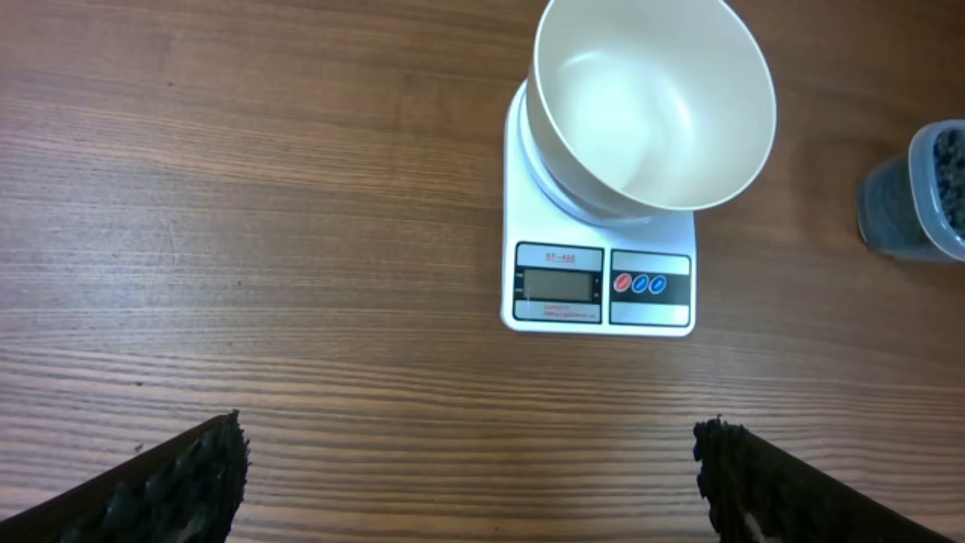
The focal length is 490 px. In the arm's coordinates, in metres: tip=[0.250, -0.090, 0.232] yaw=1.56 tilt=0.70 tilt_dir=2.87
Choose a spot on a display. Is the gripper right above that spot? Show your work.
Display: at (548, 285)
Spot straight below the gripper: (404, 397)
Error right in the image: about 0.096 m
Error up in the image: about 0.078 m
Image right, in the arm's axes = (cos(yaw), sin(yaw)) = (cos(1.56), sin(1.56)) = (0.011, 1.000)
Image up, in the arm's axes = (-sin(yaw), cos(yaw)) = (-1.000, 0.011)
Move = error right * image right + error up * image up = 0.096 * (0.011, 1.000) + 0.078 * (-1.000, 0.011) = (-0.077, 0.097) m
Goal = tip + move = (0.250, -0.090) + (-0.077, 0.097) = (0.173, 0.007) m
Length of the move = sqrt((-0.077)^2 + 0.097^2) = 0.124 m
Lined up (within 0.02 m)? 0.124 >= 0.02, so no
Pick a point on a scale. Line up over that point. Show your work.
Scale: at (597, 272)
Spot straight below the gripper: (404, 397)
Error right in the image: about 0.134 m
Error up in the image: about 0.089 m
Image right, in the arm's axes = (cos(yaw), sin(yaw)) = (cos(1.56), sin(1.56)) = (0.011, 1.000)
Image up, in the arm's axes = (-sin(yaw), cos(yaw)) = (-1.000, 0.011)
Move = error right * image right + error up * image up = 0.134 * (0.011, 1.000) + 0.089 * (-1.000, 0.011) = (-0.088, 0.135) m
Goal = tip + move = (0.250, -0.090) + (-0.088, 0.135) = (0.162, 0.045) m
Length of the move = sqrt((-0.088)^2 + 0.135^2) = 0.161 m
Already lined up (within 0.02 m)? 0.161 >= 0.02, so no
